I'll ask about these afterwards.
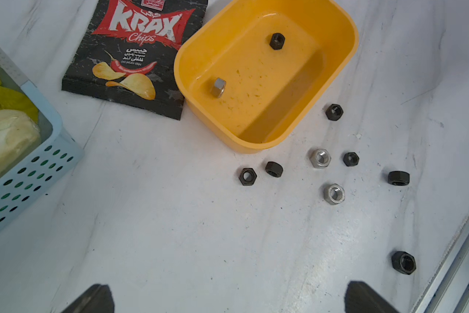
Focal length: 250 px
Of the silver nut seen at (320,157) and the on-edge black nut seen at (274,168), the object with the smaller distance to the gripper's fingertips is the on-edge black nut.
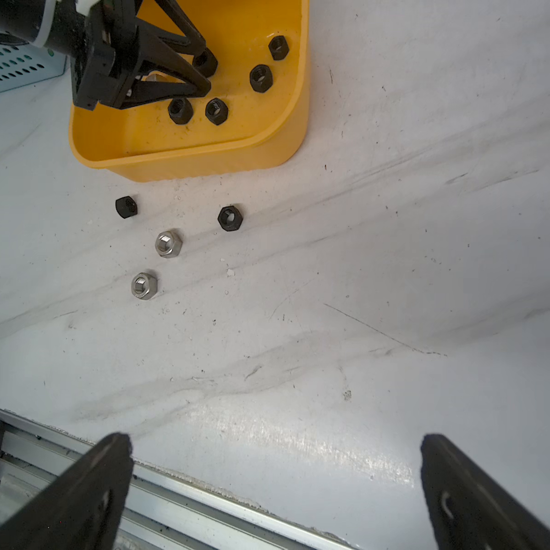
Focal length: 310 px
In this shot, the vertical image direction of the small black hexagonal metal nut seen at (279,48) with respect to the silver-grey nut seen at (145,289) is up.
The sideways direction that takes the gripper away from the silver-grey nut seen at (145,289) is right.
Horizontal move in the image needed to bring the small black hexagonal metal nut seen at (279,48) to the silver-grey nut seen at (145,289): left.
